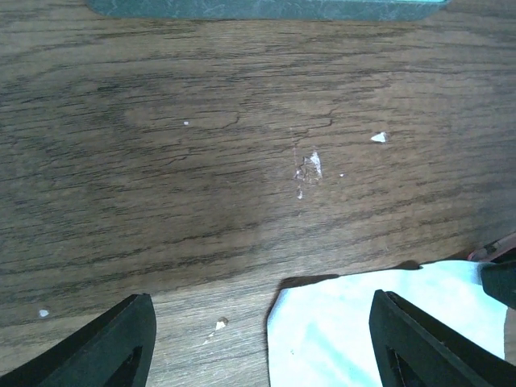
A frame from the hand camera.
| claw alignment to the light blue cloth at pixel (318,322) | 3 centimeters to the right, then 5 centimeters down |
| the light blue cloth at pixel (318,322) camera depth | 15 centimeters |
